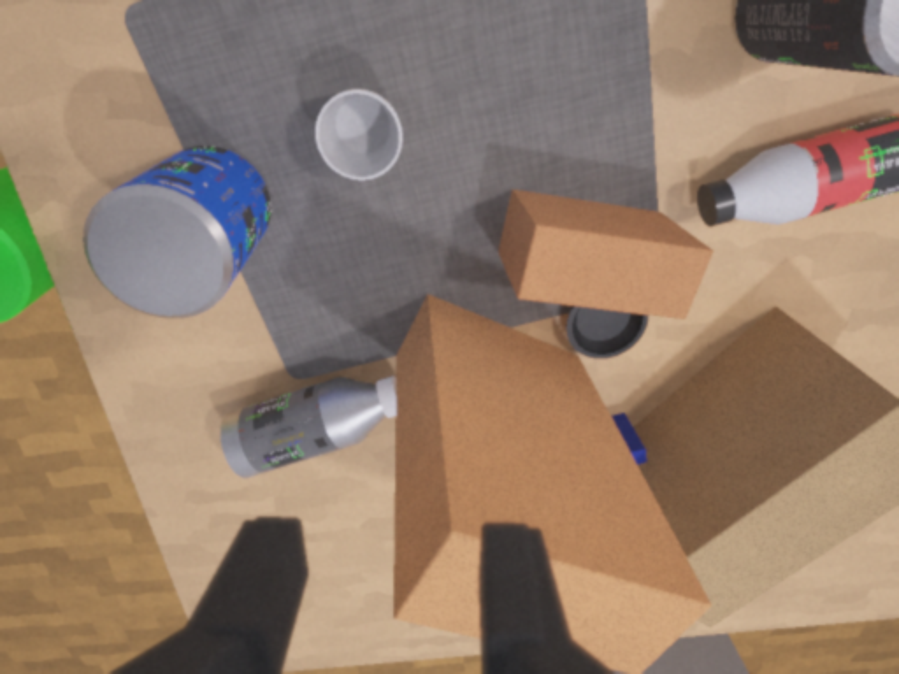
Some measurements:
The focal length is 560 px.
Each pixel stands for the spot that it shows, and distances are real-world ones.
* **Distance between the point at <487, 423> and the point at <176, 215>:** 0.194 m
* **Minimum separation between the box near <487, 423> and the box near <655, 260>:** 0.052 m
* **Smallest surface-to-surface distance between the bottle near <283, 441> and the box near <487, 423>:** 0.006 m
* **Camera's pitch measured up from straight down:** 30 degrees
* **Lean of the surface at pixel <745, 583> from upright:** 90 degrees
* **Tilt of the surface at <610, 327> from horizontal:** 1 degree
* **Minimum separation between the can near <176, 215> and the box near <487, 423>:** 0.125 m
